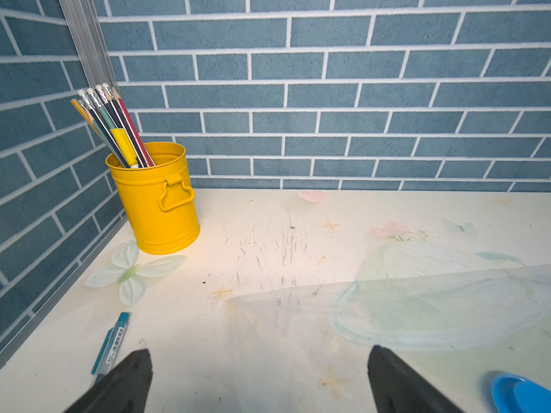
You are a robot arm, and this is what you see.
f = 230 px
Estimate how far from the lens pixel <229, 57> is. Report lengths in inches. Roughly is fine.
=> 16
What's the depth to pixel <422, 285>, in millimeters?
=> 292
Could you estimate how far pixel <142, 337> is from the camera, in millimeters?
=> 227
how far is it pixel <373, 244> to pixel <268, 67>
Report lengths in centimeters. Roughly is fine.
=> 33
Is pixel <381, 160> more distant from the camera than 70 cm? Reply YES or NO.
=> NO
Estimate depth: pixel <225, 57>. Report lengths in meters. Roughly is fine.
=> 0.40
